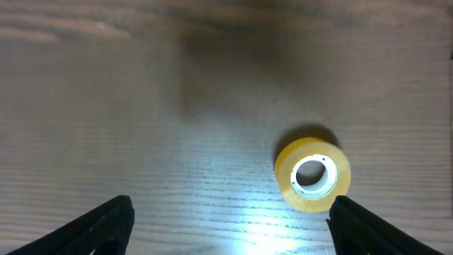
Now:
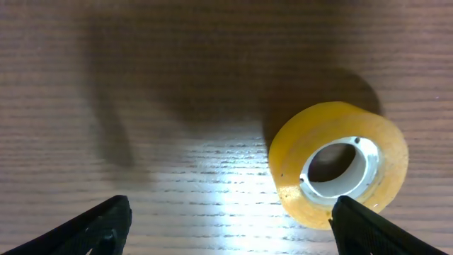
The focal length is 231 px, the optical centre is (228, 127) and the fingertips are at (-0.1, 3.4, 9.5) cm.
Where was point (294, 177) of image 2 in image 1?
[287, 178]
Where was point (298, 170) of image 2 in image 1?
[289, 173]
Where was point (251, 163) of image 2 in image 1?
[264, 173]
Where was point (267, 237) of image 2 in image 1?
[275, 225]
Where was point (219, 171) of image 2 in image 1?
[245, 178]
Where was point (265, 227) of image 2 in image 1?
[273, 217]
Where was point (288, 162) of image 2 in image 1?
[283, 169]
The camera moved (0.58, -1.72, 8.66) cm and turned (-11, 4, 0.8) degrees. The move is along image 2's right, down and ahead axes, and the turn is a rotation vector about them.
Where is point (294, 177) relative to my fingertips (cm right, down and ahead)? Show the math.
Match in image 1: (287, 178)
Lens distortion: small
With the camera's turn undone = (287, 178) rotated by (11, -4, -0.8) degrees = (269, 132)
Shift in y = 132 - 177 = -45 px
Pixels from centre = 132 - 127 = 5 px
Depth = (focal length * move down - pixels from centre * move ahead) / shift = (231 * (-1.72) - 5 * 8.66) / (-45) = (-397.32 - 43.3) / (-45) = -440.62 / (-45) = 9.8 cm
Right of the camera = (x - centre x) * depth / focal length = (294 - 228) * 9.8 / 231 = 2.8 cm
Down from the camera = (y - centre y) * depth / focal length = (177 - 127) * 9.8 / 231 = 2.1 cm
Offset = (right, down, depth) - fingertips = (2.8, 2.1, 9.8) - (-0.1, 3.4, 9.5) = (2.9, -1.3, 0.3) cm
Between the fingers? maybe
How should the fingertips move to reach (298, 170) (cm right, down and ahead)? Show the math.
Match in image 1: (289, 173)
Lens distortion: small
With the camera's turn undone = (289, 173) rotated by (11, -4, -0.8) degrees = (271, 127)
Shift in y = 127 - 170 = -43 px
Pixels from centre = 127 - 127 = 0 px
Depth = (focal length * move down - pixels from centre * move ahead) / shift = (231 * (-1.72) - 0 * 8.66) / (-43) = (-397.32 - 0) / (-43) = -397.32 / (-43) = 9.2 cm
Right of the camera = (x - centre x) * depth / focal length = (298 - 228) * 9.2 / 231 = 2.8 cm
Down from the camera = (y - centre y) * depth / focal length = (170 - 127) * 9.2 / 231 = 1.7 cm
Offset = (right, down, depth) - fingertips = (2.8, 1.7, 9.2) - (-0.1, 3.4, 9.5) = (2.9, -1.7, -0.3) cm
Between the fingers? maybe
